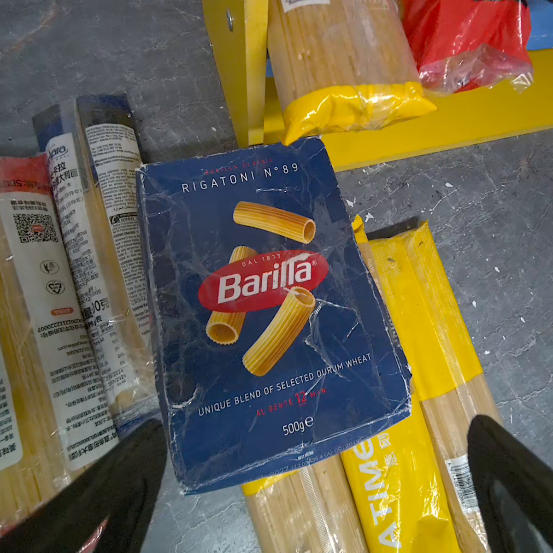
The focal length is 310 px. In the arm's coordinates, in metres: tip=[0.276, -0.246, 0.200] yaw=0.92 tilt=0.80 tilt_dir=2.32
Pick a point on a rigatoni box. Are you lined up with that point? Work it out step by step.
Rigatoni box: at (268, 307)
Where the gripper would land if lowered vertically: (285, 408)
Gap right in the picture ~ -0.013 m
Gap up in the picture ~ 0.058 m
Picture right, in the arm's axes = (cos(yaw), sin(yaw)) = (cos(0.92), sin(0.92)) = (0.606, 0.796)
Picture up, in the arm's axes = (-sin(yaw), cos(yaw)) = (-0.796, 0.606)
Move = gap right * picture right + gap up * picture up = -0.013 * (0.606, 0.796) + 0.058 * (-0.796, 0.606) = (-0.054, 0.025) m
Target = tip + move = (0.276, -0.246) + (-0.054, 0.025) = (0.222, -0.221) m
Distance to move = sqrt((-0.054)**2 + 0.025**2) = 0.060 m
Lined up (within 0.02 m)? 0.060 >= 0.02, so no
